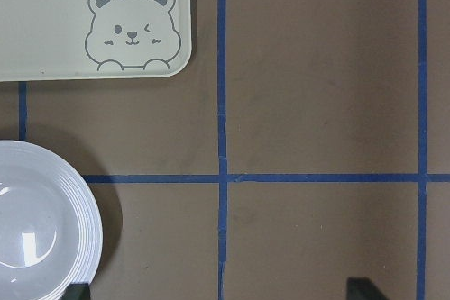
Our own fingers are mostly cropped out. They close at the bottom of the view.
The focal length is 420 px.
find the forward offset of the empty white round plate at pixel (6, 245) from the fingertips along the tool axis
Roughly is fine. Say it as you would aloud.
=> Three hundred forty millimetres
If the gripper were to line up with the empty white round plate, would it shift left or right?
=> Left
